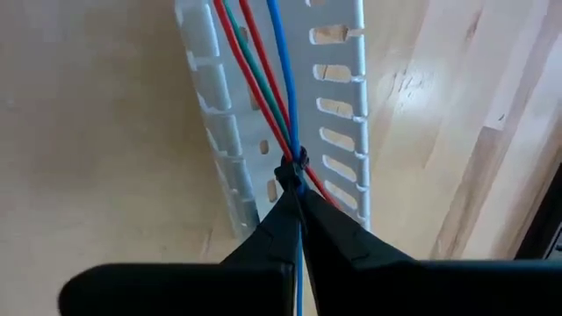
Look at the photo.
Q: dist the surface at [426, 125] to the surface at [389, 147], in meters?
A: 0.031
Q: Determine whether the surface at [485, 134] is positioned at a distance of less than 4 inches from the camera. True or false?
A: false
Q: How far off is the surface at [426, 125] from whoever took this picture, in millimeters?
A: 181
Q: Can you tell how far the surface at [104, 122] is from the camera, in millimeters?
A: 107
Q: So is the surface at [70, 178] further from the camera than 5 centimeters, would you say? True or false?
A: true
